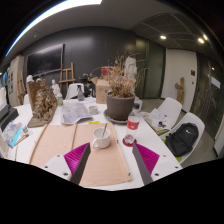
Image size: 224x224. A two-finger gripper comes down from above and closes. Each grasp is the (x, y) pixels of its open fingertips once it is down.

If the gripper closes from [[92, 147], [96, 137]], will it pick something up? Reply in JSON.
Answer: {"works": true}

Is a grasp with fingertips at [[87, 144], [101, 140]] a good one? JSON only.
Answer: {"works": false, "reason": "slips"}

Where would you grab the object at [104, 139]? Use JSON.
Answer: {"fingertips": [[92, 137], [93, 148]]}

